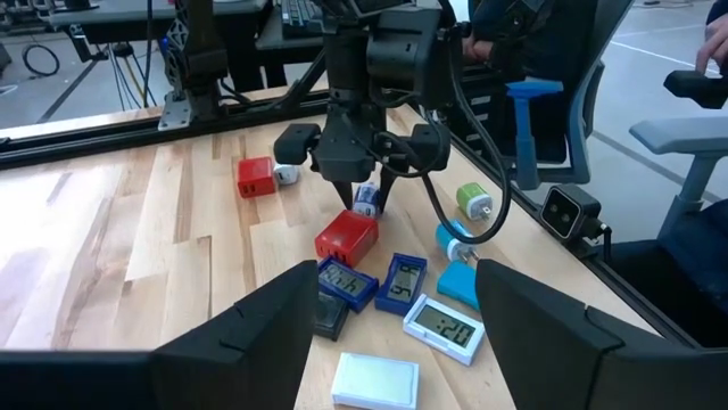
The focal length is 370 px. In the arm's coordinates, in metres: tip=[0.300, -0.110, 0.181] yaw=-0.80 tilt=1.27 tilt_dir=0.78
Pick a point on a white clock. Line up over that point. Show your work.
White clock: pixel (441, 330)
Spot straight below the gripper: below the picture
Gap right in the picture ≈ 0.044 m
Gap up in the picture ≈ 0.107 m
Picture right, in the arm's axes = (cos(yaw), sin(yaw)) = (cos(-0.80), sin(-0.80)) = (0.697, -0.717)
Picture up, in the arm's axes = (-sin(yaw), cos(yaw)) = (0.717, 0.697)
Move = gap right · picture right + gap up · picture up = 0.044 · (0.697, -0.717) + 0.107 · (0.717, 0.697) = (0.107, 0.043) m
New position = tip + move = (0.300, -0.110) + (0.107, 0.043) = (0.407, -0.067) m
Distance to move = √(0.107² + 0.043²) = 0.115 m
Lined up before moving (within 0.02 m)? 0.115 ≥ 0.02, so no
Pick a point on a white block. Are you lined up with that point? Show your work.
White block: pixel (373, 379)
Spot straight below the gripper: below the picture
Gap right in the picture ≈ -0.013 m
Gap up in the picture ≈ 0.064 m
Picture right, in the arm's axes = (cos(yaw), sin(yaw)) = (cos(-0.80), sin(-0.80)) = (0.697, -0.717)
Picture up, in the arm's axes = (-sin(yaw), cos(yaw)) = (0.717, 0.697)
Move = gap right · picture right + gap up · picture up = -0.013 · (0.697, -0.717) + 0.064 · (0.717, 0.697) = (0.037, 0.054) m
New position = tip + move = (0.300, -0.110) + (0.037, 0.054) = (0.337, -0.056) m
Distance to move = √(0.037² + 0.054²) = 0.065 m
Lined up (within 0.02 m)? 0.065 ≥ 0.02, so no
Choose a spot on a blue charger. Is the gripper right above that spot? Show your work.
Blue charger: pixel (364, 199)
Spot straight below the gripper: below the picture
Gap right in the picture ≈ -0.021 m
Gap up in the picture ≈ 0.281 m
Picture right, in the arm's axes = (cos(yaw), sin(yaw)) = (cos(-0.80), sin(-0.80)) = (0.697, -0.717)
Picture up, in the arm's axes = (-sin(yaw), cos(yaw)) = (0.717, 0.697)
Move = gap right · picture right + gap up · picture up = -0.021 · (0.697, -0.717) + 0.281 · (0.717, 0.697) = (0.187, 0.211) m
New position = tip + move = (0.300, -0.110) + (0.187, 0.211) = (0.487, 0.101) m
Distance to move = √(0.187² + 0.211²) = 0.282 m
Lined up (within 0.02 m)? 0.282 ≥ 0.02, so no
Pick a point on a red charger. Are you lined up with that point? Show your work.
Red charger: pixel (346, 237)
Spot straight below the gripper: below the picture
Gap right in the picture ≈ -0.039 m
Gap up in the picture ≈ 0.208 m
Picture right, in the arm's axes = (cos(yaw), sin(yaw)) = (cos(-0.80), sin(-0.80)) = (0.697, -0.717)
Picture up, in the arm's axes = (-sin(yaw), cos(yaw)) = (0.717, 0.697)
Move = gap right · picture right + gap up · picture up = -0.039 · (0.697, -0.717) + 0.208 · (0.717, 0.697) = (0.122, 0.173) m
New position = tip + move = (0.300, -0.110) + (0.122, 0.173) = (0.422, 0.063) m
Distance to move = √(0.122² + 0.173²) = 0.212 m
Lined up (within 0.02 m)? 0.212 ≥ 0.02, so no
